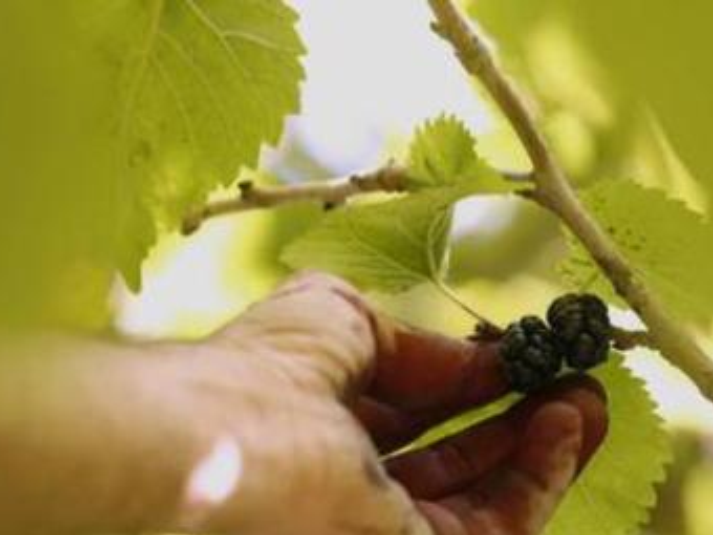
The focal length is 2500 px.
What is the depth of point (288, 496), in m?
0.547
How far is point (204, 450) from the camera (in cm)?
52.7
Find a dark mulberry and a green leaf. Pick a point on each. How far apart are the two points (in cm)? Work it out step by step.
Dark mulberry: at (581, 330), depth ≈ 68.8 cm
Green leaf: at (600, 496), depth ≈ 72.7 cm
Gap in the image plane ≈ 4.8 cm
Depth gap = 72.7 − 68.8 = 3.9 cm
Straight-line distance = √(gap in the image plane² + depth gap²) = √(4.8² + 3.9²) = 6.2 cm
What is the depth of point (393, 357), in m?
0.664
